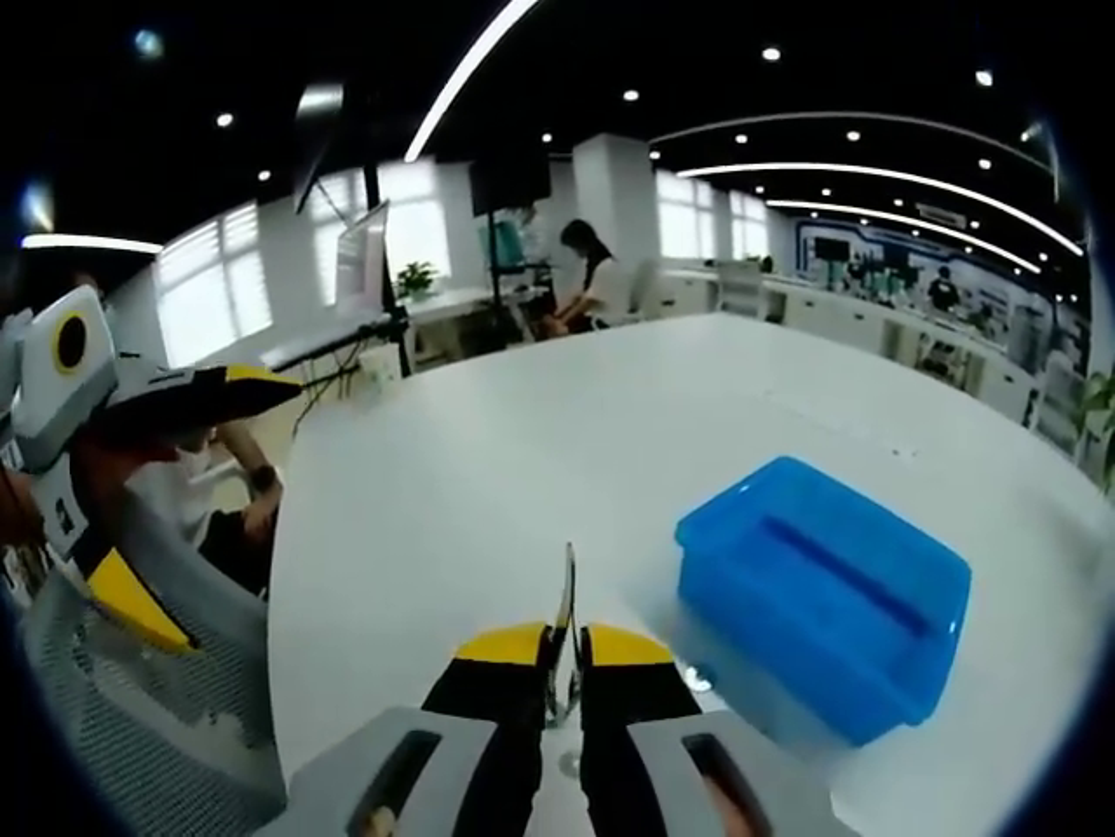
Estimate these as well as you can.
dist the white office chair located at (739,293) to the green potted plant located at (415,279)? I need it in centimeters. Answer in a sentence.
They're about 267 centimeters apart.
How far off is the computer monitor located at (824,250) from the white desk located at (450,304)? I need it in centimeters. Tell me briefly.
505 centimeters
